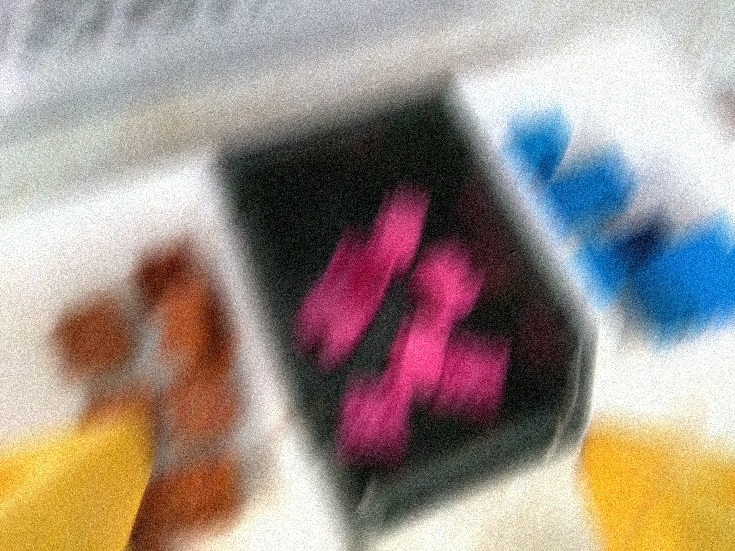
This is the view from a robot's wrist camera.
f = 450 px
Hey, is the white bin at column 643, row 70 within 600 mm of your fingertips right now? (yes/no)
yes

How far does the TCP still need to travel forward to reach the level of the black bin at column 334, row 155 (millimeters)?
160 mm

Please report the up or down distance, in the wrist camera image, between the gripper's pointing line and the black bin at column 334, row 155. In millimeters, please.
28 mm up

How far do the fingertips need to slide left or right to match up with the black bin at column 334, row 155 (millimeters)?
15 mm to the left

